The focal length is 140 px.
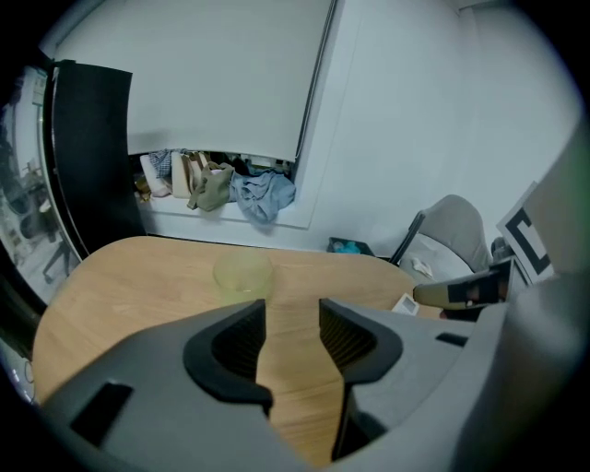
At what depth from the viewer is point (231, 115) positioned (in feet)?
1.98

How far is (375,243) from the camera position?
1.00m

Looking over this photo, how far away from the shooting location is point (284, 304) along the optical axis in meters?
0.24

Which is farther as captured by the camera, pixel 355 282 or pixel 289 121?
pixel 289 121

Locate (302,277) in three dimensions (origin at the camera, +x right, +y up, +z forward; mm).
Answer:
(18, -100, 300)

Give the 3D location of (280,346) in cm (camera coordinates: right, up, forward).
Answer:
(-2.1, -17.2, 17.6)

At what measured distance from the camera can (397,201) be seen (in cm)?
81.6

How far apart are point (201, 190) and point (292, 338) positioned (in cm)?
68.5

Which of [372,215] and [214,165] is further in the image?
[372,215]

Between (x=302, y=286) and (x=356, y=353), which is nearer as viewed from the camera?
(x=356, y=353)

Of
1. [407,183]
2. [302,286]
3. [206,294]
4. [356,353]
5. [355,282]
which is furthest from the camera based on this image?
[407,183]

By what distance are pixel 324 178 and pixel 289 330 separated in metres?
0.68

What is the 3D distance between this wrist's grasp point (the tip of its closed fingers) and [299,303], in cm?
15.7

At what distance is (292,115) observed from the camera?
0.65m

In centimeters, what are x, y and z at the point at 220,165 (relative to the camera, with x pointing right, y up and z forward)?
(-42.9, 39.2, 71.0)

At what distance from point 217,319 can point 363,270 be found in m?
0.38

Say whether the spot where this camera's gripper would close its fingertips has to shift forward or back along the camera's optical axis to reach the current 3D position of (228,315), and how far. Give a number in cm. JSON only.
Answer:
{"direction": "back", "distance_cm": 3.2}

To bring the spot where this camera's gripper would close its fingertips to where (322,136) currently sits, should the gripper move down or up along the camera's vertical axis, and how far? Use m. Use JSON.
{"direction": "up", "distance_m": 0.501}

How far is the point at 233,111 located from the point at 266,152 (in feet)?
1.02

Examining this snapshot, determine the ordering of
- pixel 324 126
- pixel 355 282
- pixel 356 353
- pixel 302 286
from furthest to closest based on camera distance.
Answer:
pixel 324 126 → pixel 355 282 → pixel 302 286 → pixel 356 353

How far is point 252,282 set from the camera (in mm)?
265

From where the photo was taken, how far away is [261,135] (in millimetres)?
694

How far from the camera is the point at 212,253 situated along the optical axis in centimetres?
30.0

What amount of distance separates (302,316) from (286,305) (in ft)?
0.12

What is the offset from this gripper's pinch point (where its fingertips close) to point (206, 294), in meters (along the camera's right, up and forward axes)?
(-0.167, -0.059, 0.107)

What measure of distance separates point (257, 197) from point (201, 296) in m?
0.58

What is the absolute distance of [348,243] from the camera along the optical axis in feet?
2.60
